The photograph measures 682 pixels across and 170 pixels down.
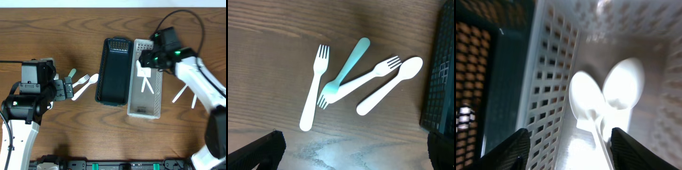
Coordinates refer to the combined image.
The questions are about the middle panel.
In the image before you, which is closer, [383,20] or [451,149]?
[451,149]

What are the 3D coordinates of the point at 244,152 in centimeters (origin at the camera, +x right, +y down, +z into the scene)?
(-4.1, 2.9, 6.9)

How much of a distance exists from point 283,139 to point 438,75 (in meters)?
0.266

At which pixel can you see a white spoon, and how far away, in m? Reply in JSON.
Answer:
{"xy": [391, 87], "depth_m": 0.289}

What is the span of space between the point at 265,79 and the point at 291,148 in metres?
0.137

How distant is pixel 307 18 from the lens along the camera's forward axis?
31.1cm

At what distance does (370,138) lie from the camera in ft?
0.933

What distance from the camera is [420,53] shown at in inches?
11.74

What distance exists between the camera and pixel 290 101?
29.5cm

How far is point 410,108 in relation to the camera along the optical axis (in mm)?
288

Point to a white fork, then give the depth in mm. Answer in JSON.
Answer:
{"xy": [314, 90], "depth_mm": 294}

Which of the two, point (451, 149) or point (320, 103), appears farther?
point (320, 103)

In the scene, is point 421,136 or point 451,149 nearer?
point 451,149

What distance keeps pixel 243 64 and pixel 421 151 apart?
378mm

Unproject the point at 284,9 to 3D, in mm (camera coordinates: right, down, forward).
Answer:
(-113, -150, 314)

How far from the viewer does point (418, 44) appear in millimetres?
300

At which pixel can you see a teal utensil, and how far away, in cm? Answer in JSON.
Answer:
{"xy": [349, 63], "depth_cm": 29.7}

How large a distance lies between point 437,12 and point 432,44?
0.074m

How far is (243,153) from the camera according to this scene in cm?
6.8

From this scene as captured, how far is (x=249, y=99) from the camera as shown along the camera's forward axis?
29.8 centimetres
